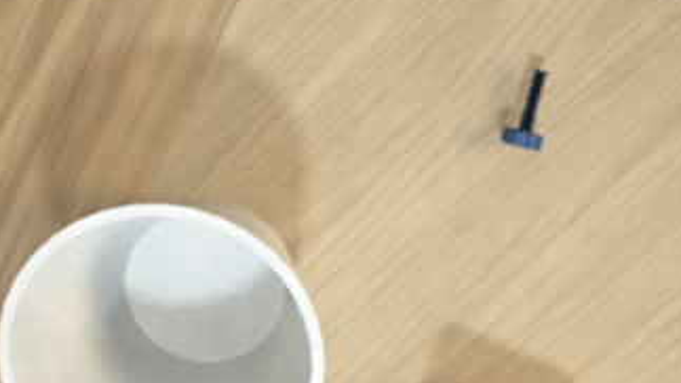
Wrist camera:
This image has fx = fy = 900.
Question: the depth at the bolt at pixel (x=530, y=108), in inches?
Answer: 12.2

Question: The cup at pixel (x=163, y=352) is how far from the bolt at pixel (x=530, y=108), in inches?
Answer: 6.3

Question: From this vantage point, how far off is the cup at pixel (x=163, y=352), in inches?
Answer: 13.0

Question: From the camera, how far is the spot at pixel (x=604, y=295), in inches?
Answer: 13.0

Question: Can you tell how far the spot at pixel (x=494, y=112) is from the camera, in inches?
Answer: 12.6

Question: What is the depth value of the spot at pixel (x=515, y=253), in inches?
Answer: 12.9

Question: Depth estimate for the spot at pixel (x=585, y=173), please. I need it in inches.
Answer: 12.7

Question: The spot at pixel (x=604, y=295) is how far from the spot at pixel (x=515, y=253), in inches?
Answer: 1.5

